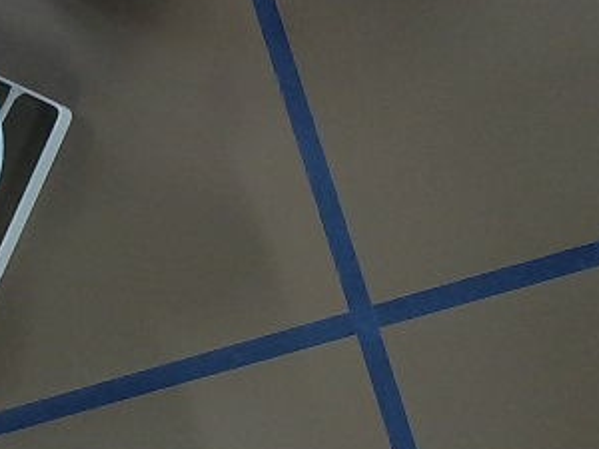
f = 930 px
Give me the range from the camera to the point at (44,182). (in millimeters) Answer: Somewhere near 414 mm.
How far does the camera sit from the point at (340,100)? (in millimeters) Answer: Estimated at 405 mm.
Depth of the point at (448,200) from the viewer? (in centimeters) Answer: 40 cm.
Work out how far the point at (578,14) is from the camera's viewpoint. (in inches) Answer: Approximately 16 in.
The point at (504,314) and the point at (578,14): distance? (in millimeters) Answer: Roughly 130 mm.
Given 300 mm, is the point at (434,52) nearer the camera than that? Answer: No
